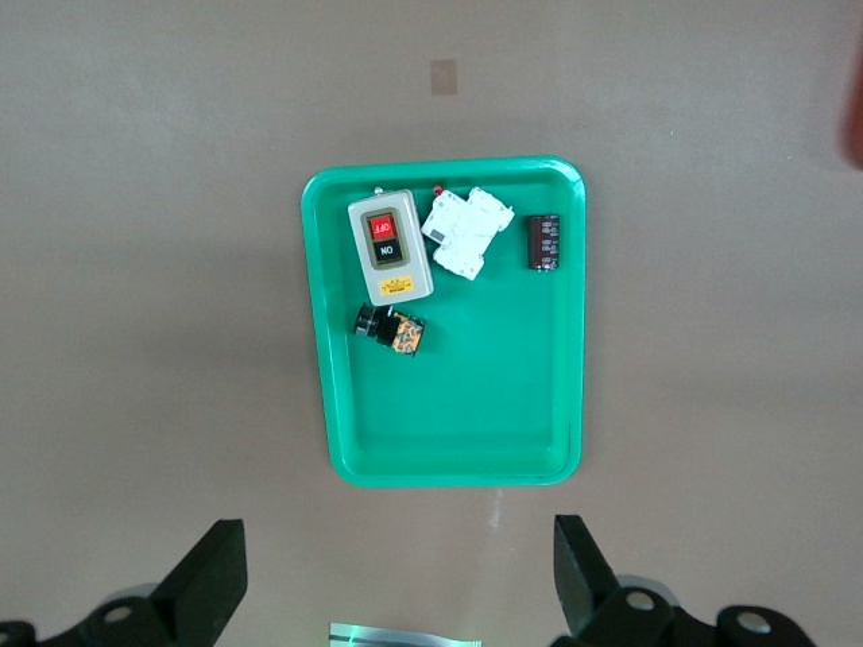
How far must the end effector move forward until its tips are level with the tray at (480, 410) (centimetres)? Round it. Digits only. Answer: 39
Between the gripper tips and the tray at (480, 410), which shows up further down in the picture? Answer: the gripper tips
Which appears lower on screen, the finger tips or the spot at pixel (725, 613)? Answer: the spot at pixel (725, 613)
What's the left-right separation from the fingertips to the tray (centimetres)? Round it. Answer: right: 6
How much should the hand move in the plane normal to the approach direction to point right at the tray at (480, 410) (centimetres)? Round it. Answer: right: 6, down: 6
